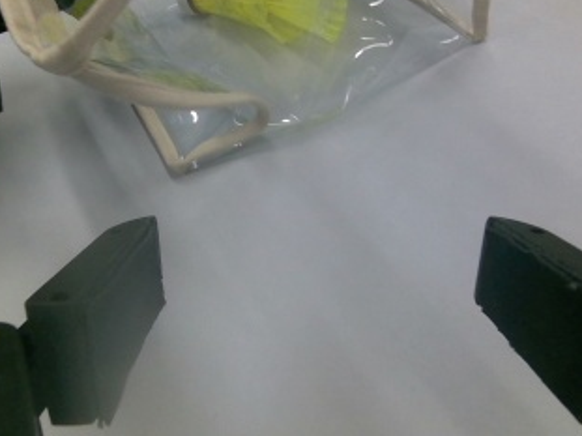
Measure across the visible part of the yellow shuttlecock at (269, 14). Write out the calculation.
Actual span ≈ 13.2 cm
Edges: (195, 14), (345, 14)
Apparent span = 345 − 195 = 150 px
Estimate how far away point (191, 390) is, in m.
0.189
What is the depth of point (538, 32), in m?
0.291
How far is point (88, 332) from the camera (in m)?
0.065
